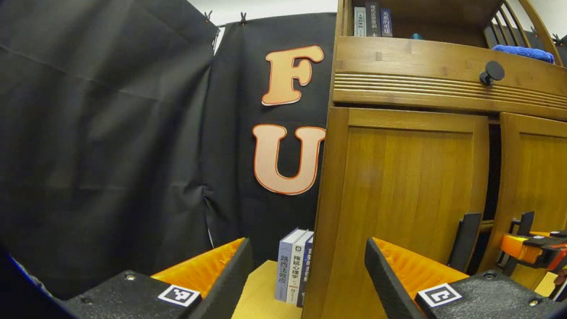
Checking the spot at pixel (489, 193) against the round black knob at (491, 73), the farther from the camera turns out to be the spot at pixel (489, 193).
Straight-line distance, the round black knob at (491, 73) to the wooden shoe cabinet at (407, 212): 0.29 m.
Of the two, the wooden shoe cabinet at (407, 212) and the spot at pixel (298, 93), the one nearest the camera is the wooden shoe cabinet at (407, 212).
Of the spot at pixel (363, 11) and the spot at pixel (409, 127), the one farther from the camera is the spot at pixel (363, 11).
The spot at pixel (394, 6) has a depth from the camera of 0.56 m.
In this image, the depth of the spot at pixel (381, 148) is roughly 0.34 m.
